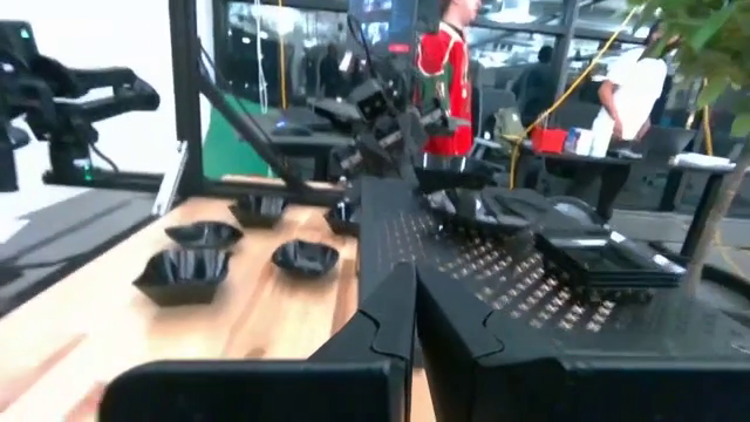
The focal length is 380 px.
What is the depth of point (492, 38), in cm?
327.3
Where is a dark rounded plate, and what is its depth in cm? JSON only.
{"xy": [306, 258], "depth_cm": 50.3}
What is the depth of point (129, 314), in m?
0.384
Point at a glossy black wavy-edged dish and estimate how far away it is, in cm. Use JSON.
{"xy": [181, 288], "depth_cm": 39.4}
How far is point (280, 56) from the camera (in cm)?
330.7
